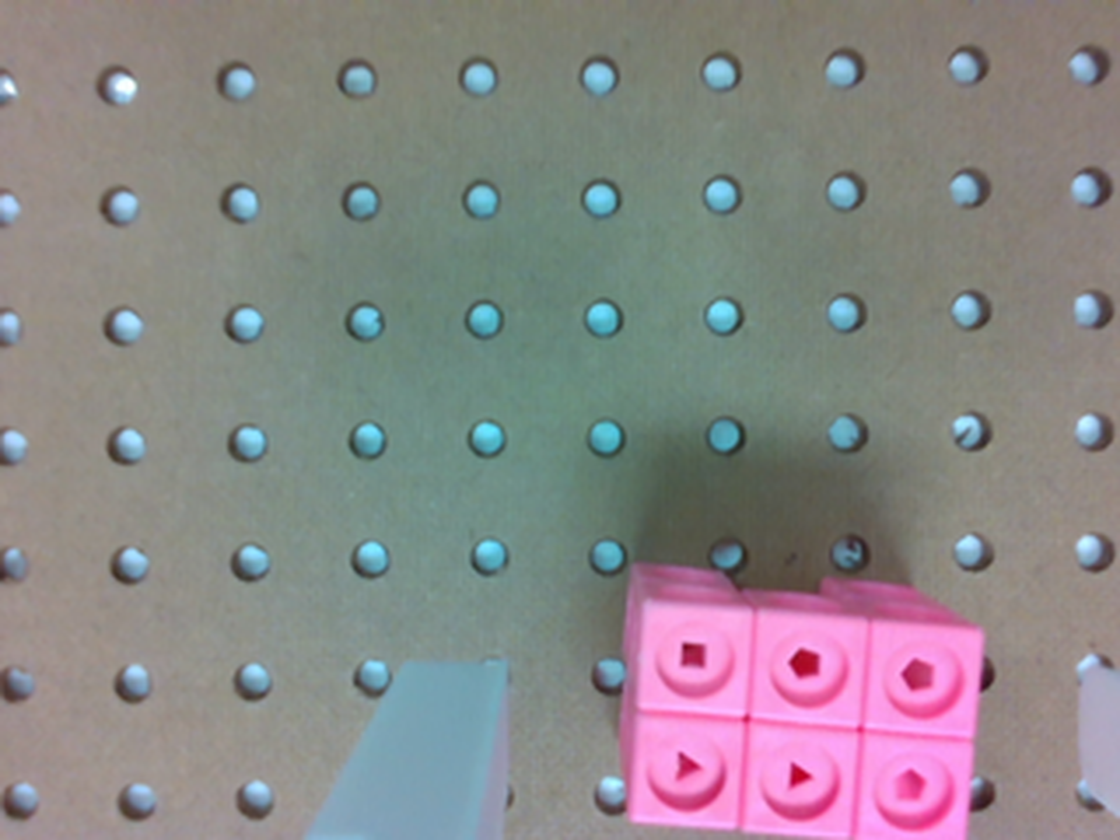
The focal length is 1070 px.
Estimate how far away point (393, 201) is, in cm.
22.4
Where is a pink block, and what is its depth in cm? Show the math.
Position in the image: (915, 778)
Edge pixels: (863, 785), (967, 793)
Size in the image = sqrt((967 - 863)^2 + (793 - 785)^2) = 104 px
Physical size ≈ 1.8 cm
Depth = focal length * physical size / size in the image = 1070 * 1.8 / 104 = 18.5 cm
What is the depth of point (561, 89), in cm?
22.3
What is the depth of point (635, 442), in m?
0.23
